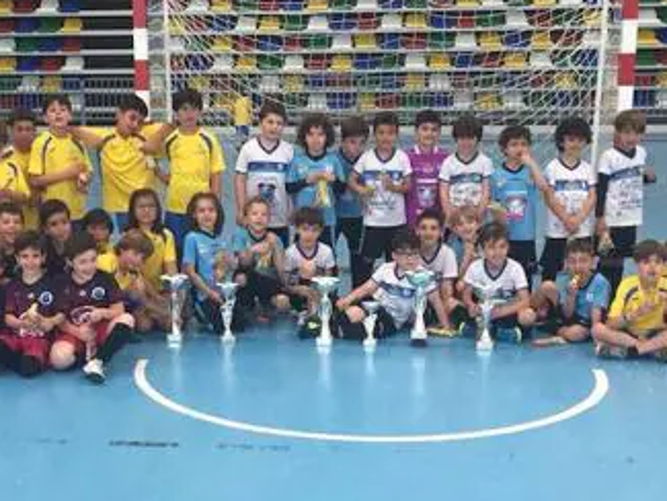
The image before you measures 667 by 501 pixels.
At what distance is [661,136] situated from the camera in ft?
50.9

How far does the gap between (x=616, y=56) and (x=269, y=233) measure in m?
3.08

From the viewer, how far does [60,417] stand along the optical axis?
412 cm

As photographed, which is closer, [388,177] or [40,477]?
[40,477]

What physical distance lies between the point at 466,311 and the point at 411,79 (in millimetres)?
6852

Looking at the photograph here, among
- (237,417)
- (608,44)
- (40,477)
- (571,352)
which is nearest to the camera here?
(40,477)

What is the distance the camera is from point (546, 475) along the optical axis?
3.69 metres

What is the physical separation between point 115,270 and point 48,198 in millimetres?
813

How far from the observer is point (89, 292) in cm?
485

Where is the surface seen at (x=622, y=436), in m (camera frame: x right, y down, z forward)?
(1.28, 0.82, 4.09)

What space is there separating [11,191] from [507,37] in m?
7.62

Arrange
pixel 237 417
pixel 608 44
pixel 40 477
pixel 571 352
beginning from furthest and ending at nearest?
pixel 608 44 > pixel 571 352 > pixel 237 417 > pixel 40 477

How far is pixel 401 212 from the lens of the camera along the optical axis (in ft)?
19.4

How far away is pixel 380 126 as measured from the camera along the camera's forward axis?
575 centimetres

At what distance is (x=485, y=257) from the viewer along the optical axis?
5.45 meters

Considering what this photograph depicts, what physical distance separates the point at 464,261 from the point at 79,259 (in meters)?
2.44

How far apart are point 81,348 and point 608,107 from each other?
4.24m

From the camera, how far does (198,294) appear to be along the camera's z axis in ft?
18.2

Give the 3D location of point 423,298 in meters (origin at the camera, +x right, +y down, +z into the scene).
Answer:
(0.53, 0.28, 5.31)

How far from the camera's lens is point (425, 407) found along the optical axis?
4.37m

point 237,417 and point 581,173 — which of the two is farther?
point 581,173

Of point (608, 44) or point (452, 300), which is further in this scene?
point (608, 44)

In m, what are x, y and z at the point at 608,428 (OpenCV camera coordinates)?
(1.24, 0.80, 4.18)
